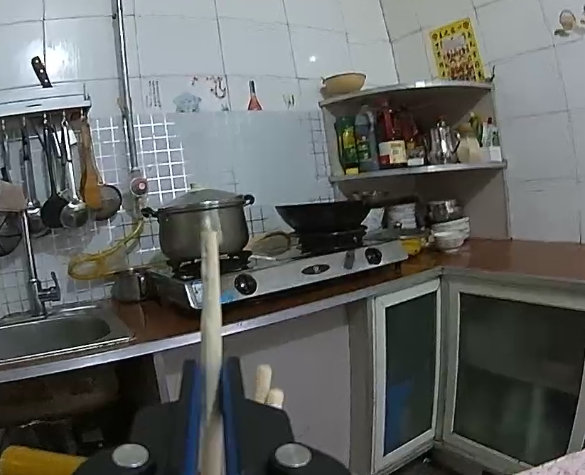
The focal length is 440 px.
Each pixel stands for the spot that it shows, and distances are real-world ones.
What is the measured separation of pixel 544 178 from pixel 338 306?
1.041m

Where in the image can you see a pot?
(204,224)

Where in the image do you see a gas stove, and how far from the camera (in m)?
[278,274], 1.095 m

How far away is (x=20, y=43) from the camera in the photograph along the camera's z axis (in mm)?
1163

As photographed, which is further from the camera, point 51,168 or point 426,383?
point 426,383

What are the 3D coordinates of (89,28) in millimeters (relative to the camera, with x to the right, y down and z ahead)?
(-677, -749, 1293)

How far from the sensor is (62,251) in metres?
1.221

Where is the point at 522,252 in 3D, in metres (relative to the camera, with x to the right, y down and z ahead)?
(0.832, 0.044, 1.415)

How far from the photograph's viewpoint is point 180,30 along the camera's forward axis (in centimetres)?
147.7

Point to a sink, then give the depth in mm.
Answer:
(26, 338), 920 mm

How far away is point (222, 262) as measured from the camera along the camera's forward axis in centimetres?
114.6

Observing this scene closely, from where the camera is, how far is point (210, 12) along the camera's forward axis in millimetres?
1543

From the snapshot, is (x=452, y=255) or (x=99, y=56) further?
(x=452, y=255)

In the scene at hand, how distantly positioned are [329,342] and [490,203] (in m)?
1.062

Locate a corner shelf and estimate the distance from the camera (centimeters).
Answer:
[420,170], 160.1 centimeters

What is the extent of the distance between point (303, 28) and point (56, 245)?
4.484 feet

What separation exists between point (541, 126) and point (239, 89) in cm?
121.1

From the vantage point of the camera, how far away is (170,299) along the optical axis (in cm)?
108.9

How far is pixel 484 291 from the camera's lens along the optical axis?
121.1 centimetres

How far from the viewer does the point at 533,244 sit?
5.020ft

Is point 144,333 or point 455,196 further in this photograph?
point 455,196
